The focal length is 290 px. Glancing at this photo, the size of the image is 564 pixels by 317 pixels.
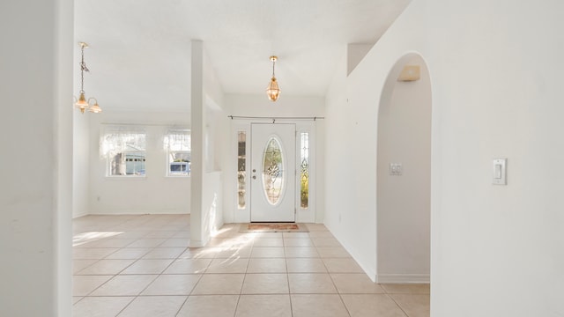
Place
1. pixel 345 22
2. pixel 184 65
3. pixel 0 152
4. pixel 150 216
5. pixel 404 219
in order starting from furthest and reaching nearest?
pixel 150 216, pixel 184 65, pixel 345 22, pixel 404 219, pixel 0 152

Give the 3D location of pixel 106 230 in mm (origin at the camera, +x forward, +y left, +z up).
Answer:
(5023, 3063, -1251)

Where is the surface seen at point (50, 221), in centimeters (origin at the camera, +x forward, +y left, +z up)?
(125, 100, -27)

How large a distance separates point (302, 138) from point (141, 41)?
323cm

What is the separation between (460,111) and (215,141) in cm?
461

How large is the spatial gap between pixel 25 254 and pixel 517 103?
2.11 meters

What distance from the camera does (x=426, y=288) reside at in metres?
2.67

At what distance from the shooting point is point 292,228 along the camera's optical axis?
17.1 ft

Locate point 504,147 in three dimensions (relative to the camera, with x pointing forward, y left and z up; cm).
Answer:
(119, -92, 5)

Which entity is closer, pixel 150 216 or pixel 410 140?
pixel 410 140

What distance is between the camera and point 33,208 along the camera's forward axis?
125 centimetres

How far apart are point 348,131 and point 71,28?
3.13 metres

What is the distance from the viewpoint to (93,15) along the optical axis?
3.24 meters

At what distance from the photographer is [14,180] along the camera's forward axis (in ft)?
4.08

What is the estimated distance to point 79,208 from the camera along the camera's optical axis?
20.4 feet

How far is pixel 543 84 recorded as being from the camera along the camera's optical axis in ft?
3.33

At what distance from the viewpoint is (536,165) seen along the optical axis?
1.04m

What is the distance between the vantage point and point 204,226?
415 cm

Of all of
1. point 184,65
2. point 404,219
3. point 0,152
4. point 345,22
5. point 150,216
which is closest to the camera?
point 0,152

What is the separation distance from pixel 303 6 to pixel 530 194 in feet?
9.03

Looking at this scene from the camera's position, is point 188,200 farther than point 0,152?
Yes

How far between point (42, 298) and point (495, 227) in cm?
197

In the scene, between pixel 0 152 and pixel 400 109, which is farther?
pixel 400 109
